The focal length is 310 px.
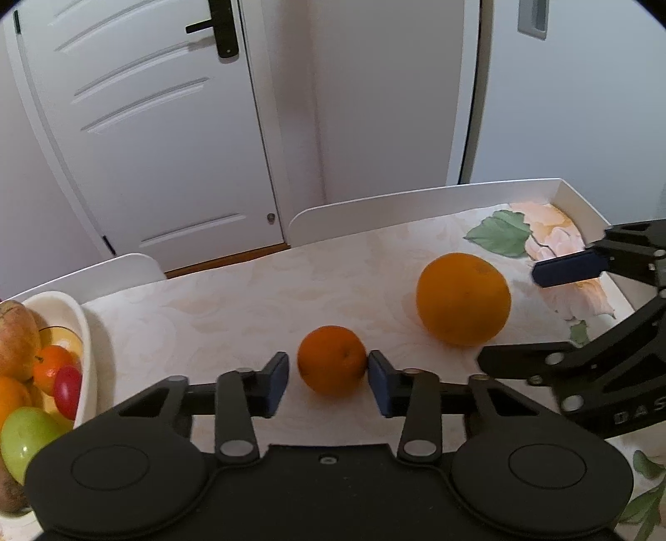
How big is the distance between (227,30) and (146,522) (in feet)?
3.404

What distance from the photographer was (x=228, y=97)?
2.698 feet

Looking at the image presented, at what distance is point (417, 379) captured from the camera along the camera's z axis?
98mm

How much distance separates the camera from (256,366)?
17.8 centimetres

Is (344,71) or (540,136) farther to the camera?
(344,71)

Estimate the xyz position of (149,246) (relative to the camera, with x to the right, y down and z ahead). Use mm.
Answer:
(-772, -182, 1170)

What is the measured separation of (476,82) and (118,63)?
1019mm

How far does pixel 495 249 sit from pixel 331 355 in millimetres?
170

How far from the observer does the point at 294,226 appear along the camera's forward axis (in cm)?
21.9

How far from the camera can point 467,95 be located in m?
0.234

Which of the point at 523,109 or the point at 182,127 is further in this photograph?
the point at 182,127

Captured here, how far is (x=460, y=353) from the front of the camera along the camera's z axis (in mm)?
174

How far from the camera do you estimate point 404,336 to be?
0.185 metres

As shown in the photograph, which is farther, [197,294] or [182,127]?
[182,127]

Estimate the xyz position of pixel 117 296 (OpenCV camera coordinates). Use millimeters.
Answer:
(-176, 6, 215)

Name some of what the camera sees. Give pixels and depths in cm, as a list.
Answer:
- small mandarin (331, 358): 14.4 cm
- white panelled door (166, 124): 82.5 cm
- white oval bowl (85, 341): 15.6 cm

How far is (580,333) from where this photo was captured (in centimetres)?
17.1

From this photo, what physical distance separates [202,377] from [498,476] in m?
0.170
